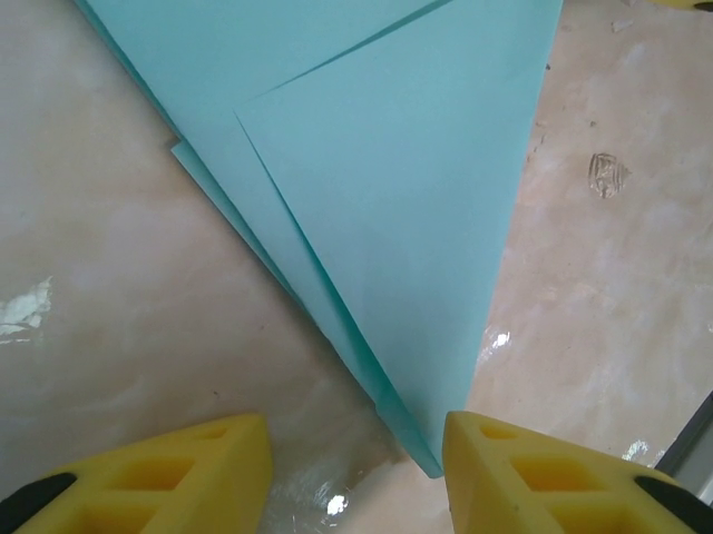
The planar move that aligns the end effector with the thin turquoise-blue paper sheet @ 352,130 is zero millimetres to the left and fifty-eight millimetres up.
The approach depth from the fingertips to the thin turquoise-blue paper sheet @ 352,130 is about twenty-nine millimetres.
